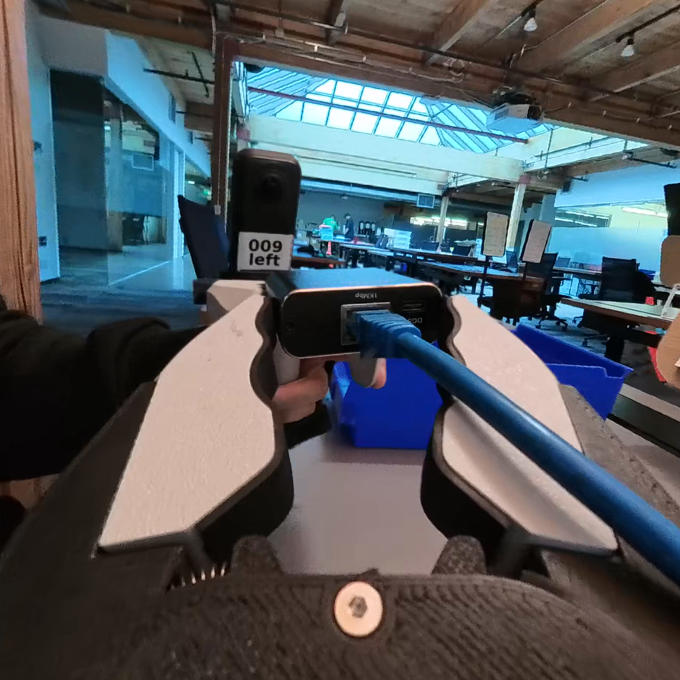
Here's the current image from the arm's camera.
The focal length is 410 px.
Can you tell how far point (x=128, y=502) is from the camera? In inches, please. Its depth is about 2.7 in.
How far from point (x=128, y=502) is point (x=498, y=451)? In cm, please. About 6.4 cm, straight-line.
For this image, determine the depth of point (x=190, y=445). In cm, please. It's about 7.8 cm away.
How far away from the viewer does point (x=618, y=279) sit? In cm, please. That's 415.3 cm.
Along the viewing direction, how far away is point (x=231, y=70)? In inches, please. 190.5 in or so.
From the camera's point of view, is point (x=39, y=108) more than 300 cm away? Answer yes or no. Yes.
